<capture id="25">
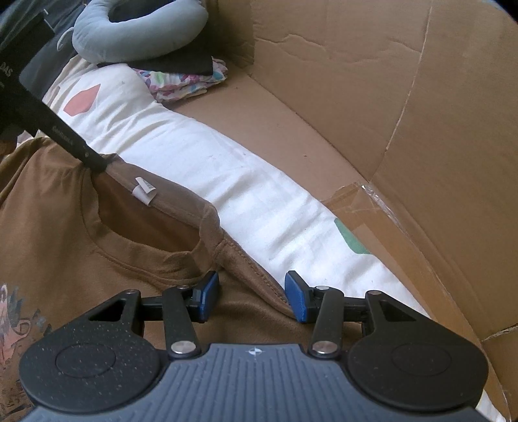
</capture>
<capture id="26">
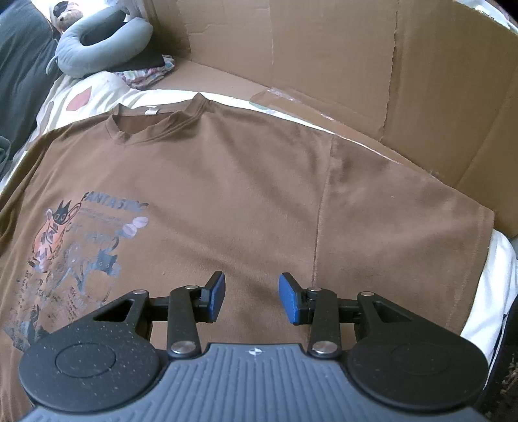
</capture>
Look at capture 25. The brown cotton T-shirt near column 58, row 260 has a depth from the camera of 5.1in.
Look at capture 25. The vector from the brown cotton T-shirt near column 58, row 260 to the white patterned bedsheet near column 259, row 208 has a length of 6.3in.
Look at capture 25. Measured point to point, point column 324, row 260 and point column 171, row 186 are 4.7in apart.
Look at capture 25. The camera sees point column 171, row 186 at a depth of 6.6in.
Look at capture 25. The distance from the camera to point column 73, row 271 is 5.2in.
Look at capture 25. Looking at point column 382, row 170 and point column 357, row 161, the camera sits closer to point column 382, row 170.
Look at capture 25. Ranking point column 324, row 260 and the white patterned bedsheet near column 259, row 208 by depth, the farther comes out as the white patterned bedsheet near column 259, row 208.
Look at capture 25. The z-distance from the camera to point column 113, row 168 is 6.8in.
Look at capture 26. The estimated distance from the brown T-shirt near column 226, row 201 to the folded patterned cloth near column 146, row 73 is 18.1in.
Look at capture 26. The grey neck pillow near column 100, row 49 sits 14.7in from the camera.
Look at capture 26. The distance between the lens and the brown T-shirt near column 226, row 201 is 9.1in.
